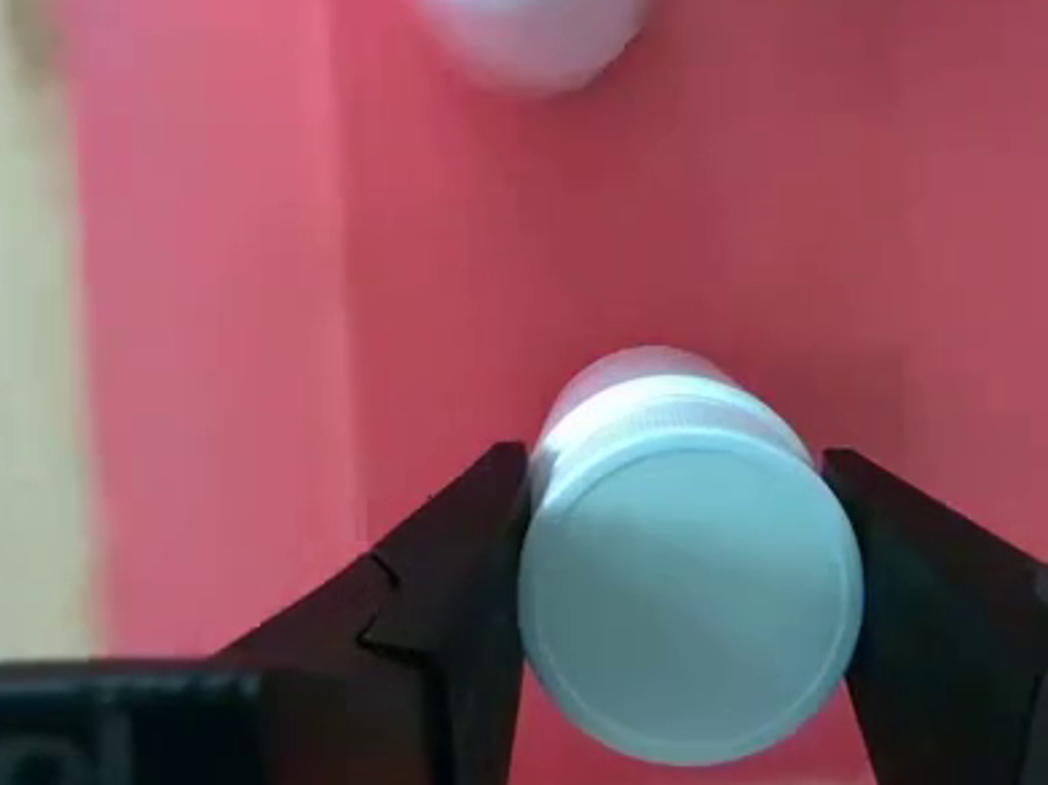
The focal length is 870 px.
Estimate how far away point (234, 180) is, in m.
0.165
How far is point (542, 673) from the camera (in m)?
0.089
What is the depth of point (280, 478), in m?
0.166
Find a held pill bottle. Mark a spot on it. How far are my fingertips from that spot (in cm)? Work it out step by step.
Where the fingertips would meet: at (689, 496), depth ≈ 11.0 cm
Held pill bottle: at (682, 558), depth ≈ 8.7 cm
Forward = object depth − fingertip depth = 8.7 − 11.0 = -2.3 cm
Right of the fingertips ≈ -0.3 cm
Down from the fingertips ≈ 0.2 cm
Total distance = √(forward² + right² + down²) = √((-2.3)² + (-0.3)² + 0.2²) = 2.3 cm
